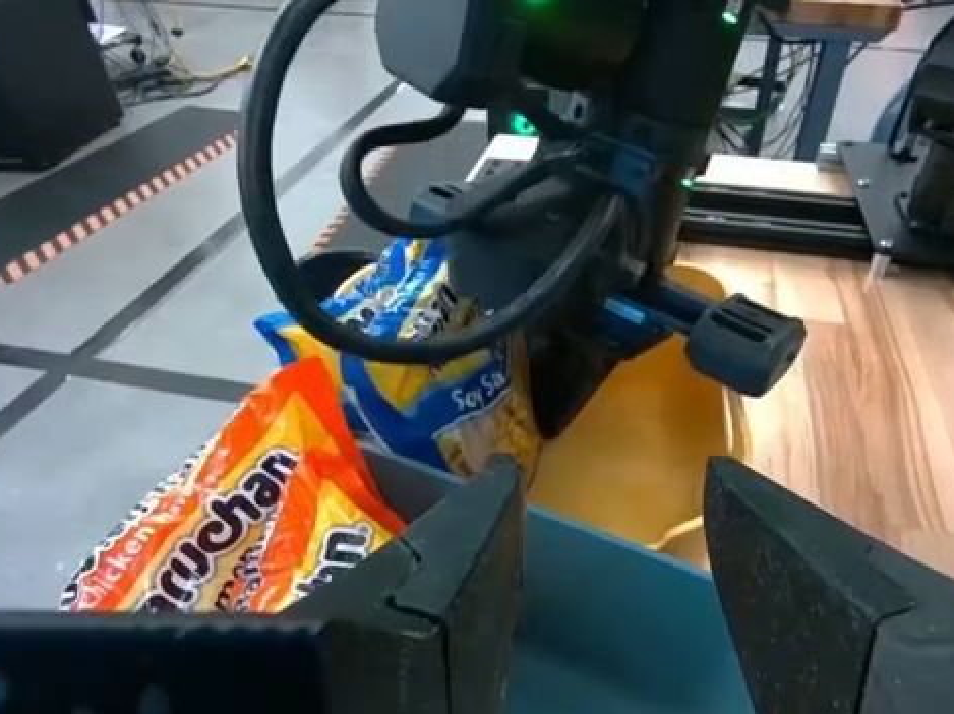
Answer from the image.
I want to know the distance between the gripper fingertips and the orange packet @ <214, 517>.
~139 millimeters
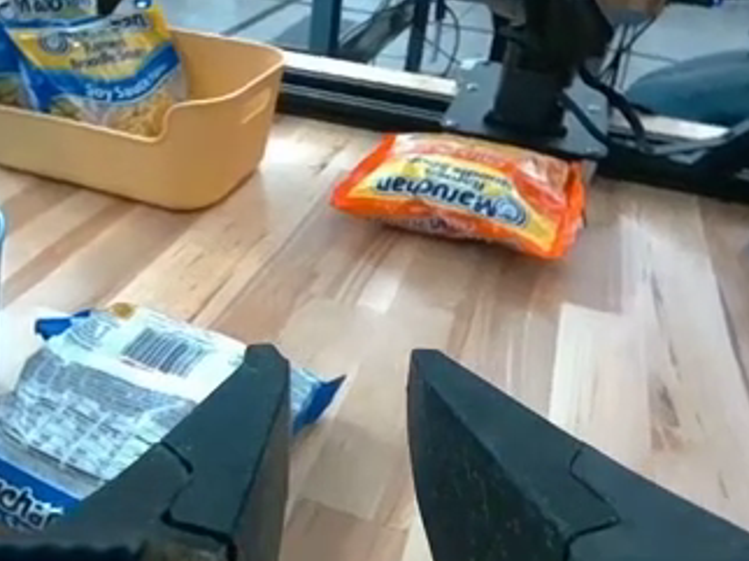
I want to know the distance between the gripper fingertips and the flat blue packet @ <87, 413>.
~191 millimeters
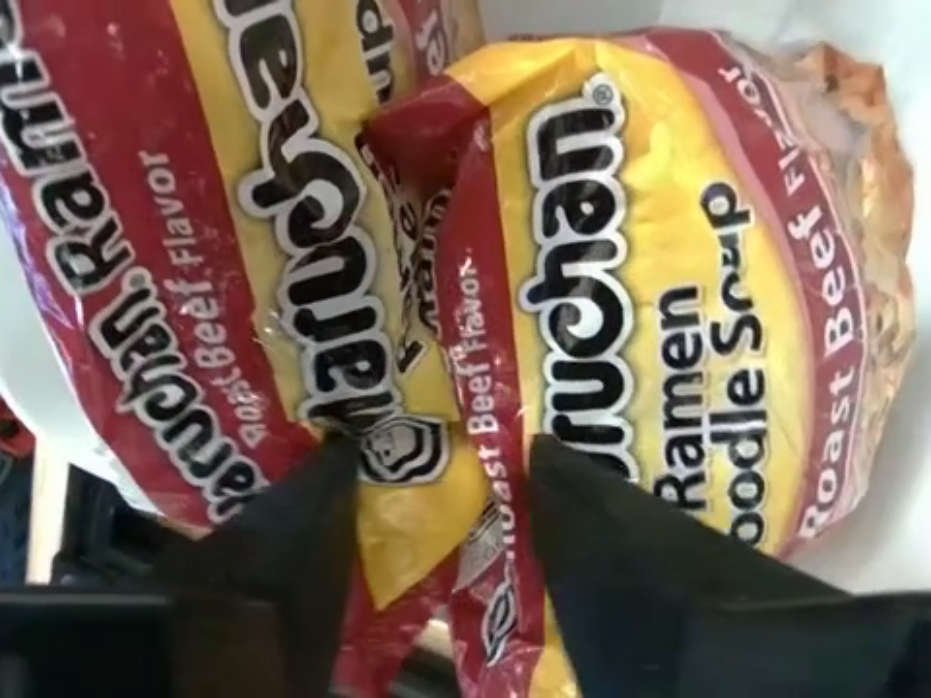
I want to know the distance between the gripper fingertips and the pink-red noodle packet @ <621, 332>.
~36 millimeters
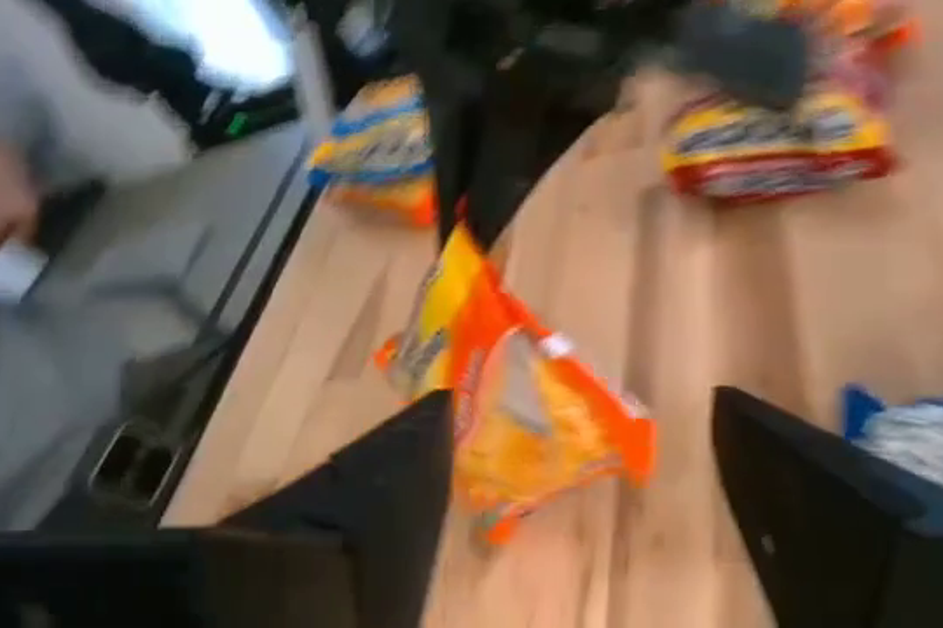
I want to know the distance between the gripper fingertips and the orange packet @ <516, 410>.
~85 millimeters
